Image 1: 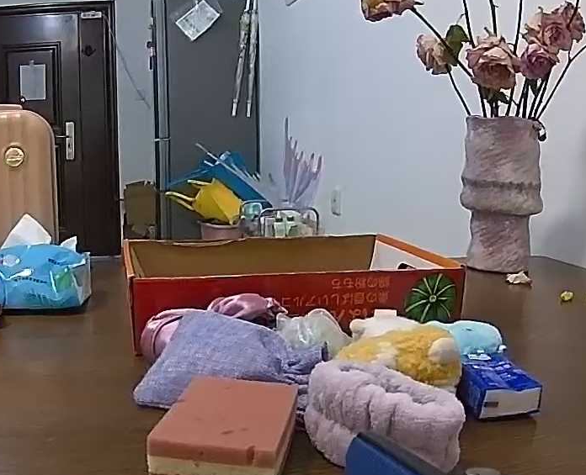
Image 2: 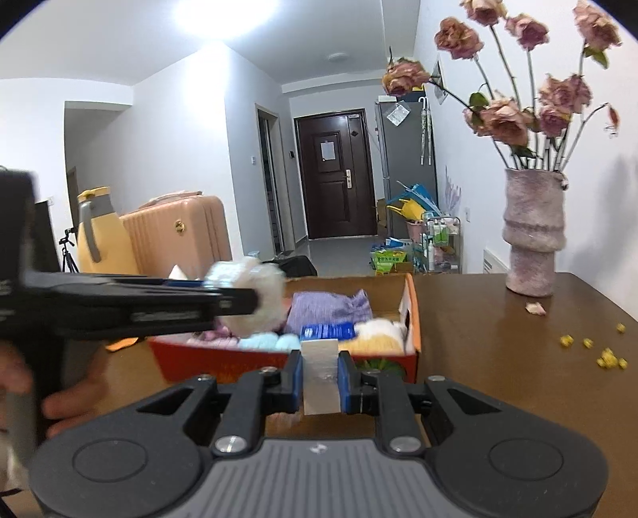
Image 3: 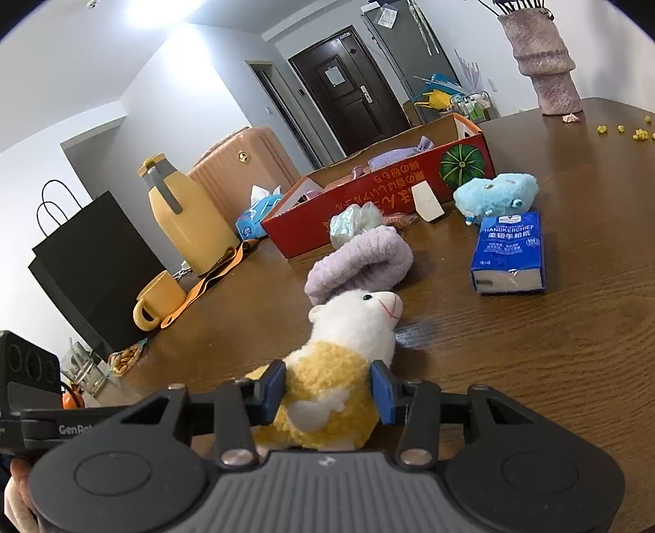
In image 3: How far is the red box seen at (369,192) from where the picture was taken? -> 0.36 m
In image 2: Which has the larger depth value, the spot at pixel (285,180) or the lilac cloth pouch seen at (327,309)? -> The spot at pixel (285,180)
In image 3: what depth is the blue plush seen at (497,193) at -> 0.23 m
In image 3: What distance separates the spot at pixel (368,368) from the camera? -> 0.13 m
